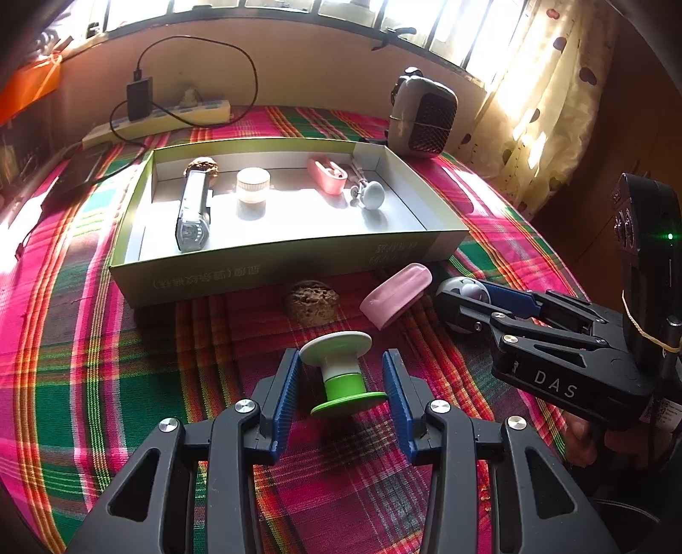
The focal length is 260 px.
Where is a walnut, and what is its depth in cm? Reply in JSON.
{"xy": [311, 301], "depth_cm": 12.7}
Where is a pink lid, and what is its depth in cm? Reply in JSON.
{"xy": [397, 294], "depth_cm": 14.4}
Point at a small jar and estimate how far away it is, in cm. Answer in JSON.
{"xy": [252, 184], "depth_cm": 18.3}
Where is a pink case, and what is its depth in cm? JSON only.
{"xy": [327, 175], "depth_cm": 21.9}
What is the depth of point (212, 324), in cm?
12.7
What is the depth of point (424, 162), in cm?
37.9
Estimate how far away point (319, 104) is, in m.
0.46
